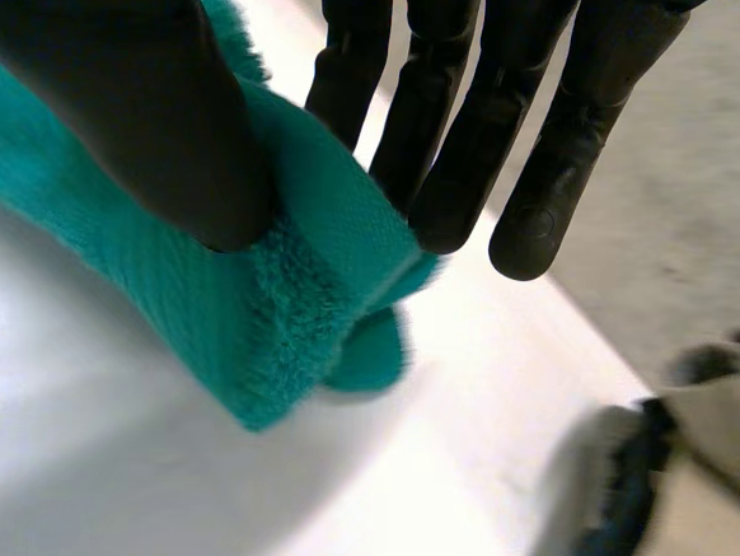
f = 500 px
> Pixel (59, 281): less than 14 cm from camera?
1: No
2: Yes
1
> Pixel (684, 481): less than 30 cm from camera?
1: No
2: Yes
2
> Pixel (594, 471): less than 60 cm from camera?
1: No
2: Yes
2
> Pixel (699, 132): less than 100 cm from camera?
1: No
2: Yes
2
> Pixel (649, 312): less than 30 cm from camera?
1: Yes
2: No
2
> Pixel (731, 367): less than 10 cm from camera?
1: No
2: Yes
1
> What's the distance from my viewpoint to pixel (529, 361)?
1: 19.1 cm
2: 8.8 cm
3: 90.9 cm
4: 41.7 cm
4
